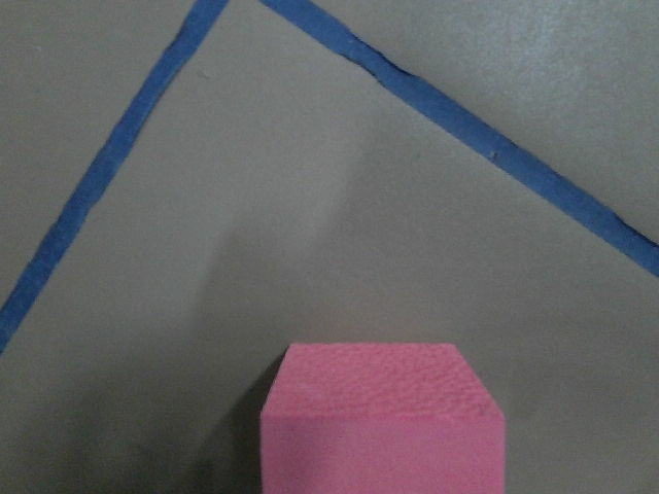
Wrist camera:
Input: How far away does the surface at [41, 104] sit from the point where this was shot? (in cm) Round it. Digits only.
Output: 17
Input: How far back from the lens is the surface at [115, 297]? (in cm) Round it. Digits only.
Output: 18
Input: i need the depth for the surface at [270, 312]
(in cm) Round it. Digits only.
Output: 17
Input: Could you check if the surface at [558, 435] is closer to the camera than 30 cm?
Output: yes
